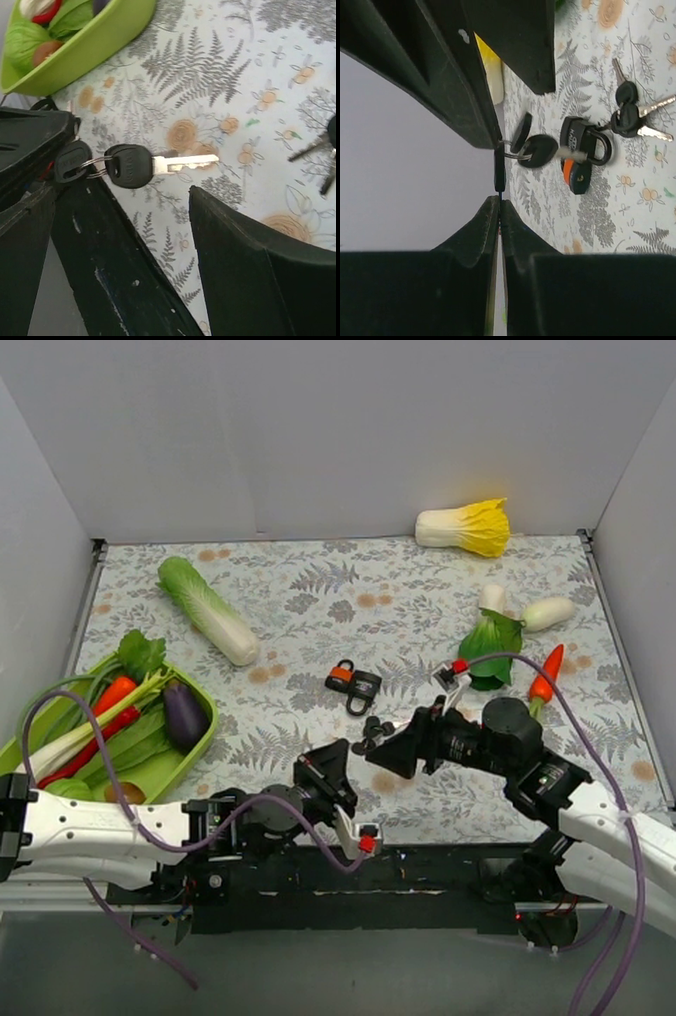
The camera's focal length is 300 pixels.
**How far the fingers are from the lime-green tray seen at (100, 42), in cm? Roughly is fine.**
approx. 33 cm

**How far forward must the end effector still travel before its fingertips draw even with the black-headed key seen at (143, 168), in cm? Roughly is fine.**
approx. 1 cm

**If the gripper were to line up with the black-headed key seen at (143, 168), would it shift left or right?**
right

